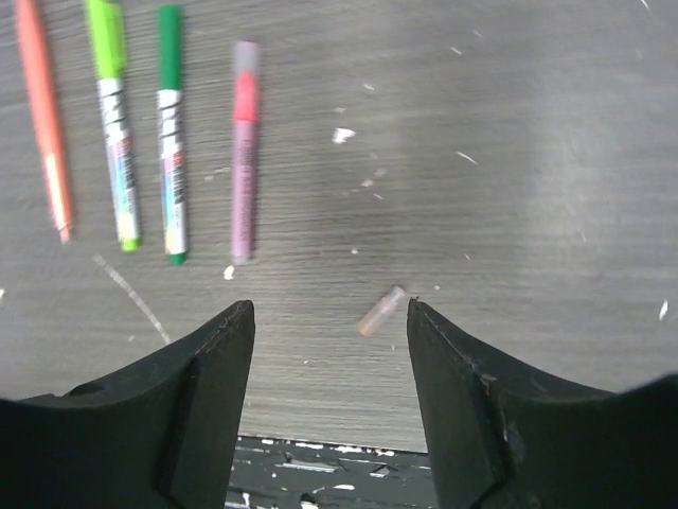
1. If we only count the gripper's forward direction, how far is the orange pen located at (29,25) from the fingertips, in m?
Roughly 0.171 metres
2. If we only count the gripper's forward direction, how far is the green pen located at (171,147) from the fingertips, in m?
Roughly 0.117 metres
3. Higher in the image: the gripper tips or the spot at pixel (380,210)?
The spot at pixel (380,210)
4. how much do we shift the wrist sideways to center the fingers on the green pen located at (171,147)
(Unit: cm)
9.0 centimetres left
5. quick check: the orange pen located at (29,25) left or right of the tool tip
Left
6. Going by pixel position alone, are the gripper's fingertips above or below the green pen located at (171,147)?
Below
